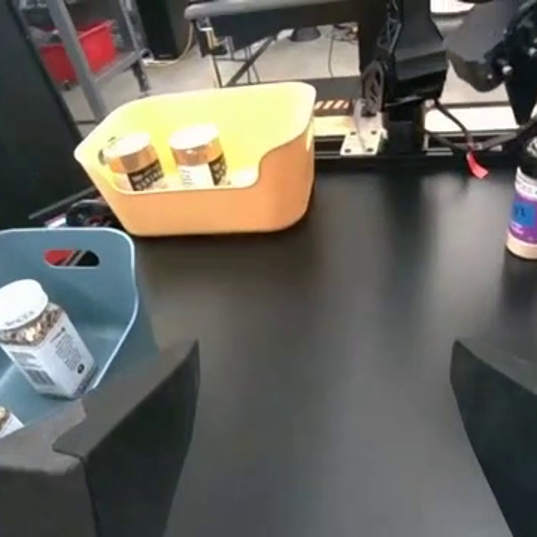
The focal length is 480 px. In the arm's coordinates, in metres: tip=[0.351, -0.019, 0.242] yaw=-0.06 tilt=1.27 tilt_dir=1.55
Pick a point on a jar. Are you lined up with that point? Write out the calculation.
Jar: pixel (38, 337)
Spot straight below the gripper: below the picture
Error right in the picture ≈ -0.229 m
Error up in the picture ≈ 0.197 m
Picture right, in the arm's axes = (cos(yaw), sin(yaw)) = (cos(-0.06), sin(-0.06)) = (0.998, -0.060)
Picture up, in the arm's axes = (-sin(yaw), cos(yaw)) = (0.060, 0.998)
Move = error right * picture right + error up * picture up = -0.229 * (0.998, -0.060) + 0.197 * (0.060, 0.998) = (-0.217, 0.210) m
Target = tip + move = (0.351, -0.019) + (-0.217, 0.210) = (0.134, 0.191) m
Length of the move = sqrt((-0.217)^2 + 0.210^2) = 0.302 m
Lined up (within 0.02 m)? 0.302 >= 0.02, so no
